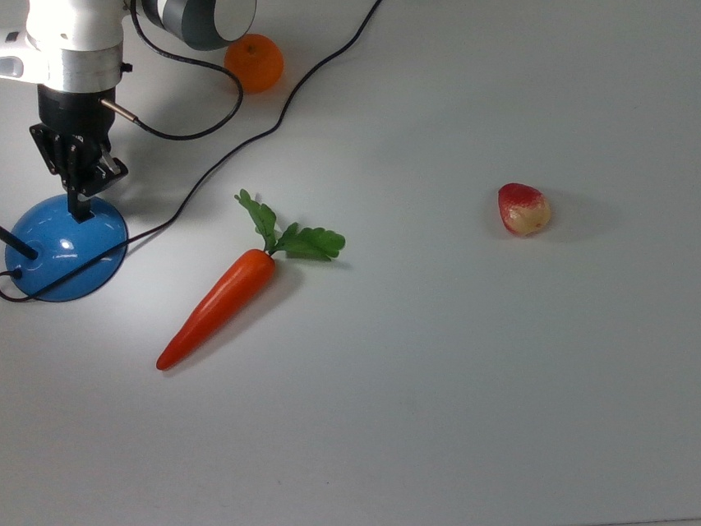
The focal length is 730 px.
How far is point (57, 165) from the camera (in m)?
0.821
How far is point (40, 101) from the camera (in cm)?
75.3
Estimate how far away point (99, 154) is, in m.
0.792
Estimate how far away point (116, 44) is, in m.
0.733
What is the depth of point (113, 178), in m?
0.800
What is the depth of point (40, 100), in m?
0.753
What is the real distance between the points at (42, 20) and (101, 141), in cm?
14.1
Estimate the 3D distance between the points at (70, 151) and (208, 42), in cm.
20.2
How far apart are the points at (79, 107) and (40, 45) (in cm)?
7.0
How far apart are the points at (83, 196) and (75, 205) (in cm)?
2.0
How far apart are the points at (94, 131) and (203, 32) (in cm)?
16.5
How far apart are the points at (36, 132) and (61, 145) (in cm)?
4.4
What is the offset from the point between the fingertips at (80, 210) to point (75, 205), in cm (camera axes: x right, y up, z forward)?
0.4, 0.5, -1.9
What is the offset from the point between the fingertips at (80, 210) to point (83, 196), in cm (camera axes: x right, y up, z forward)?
1.8, 1.6, -2.9
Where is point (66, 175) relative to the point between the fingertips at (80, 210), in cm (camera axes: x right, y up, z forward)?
0.4, 3.9, -4.0
